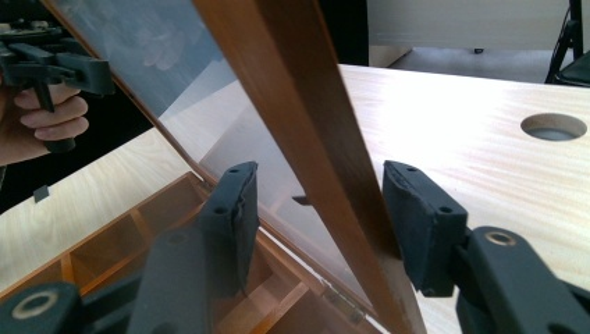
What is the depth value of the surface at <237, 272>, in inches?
About 3.0 in

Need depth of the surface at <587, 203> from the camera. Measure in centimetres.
About 22.7 cm

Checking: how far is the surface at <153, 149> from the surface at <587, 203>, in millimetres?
About 539 mm

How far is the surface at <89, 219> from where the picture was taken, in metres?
About 0.392 m

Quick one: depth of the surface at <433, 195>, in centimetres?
About 7.8 cm

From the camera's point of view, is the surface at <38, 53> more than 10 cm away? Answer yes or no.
Yes

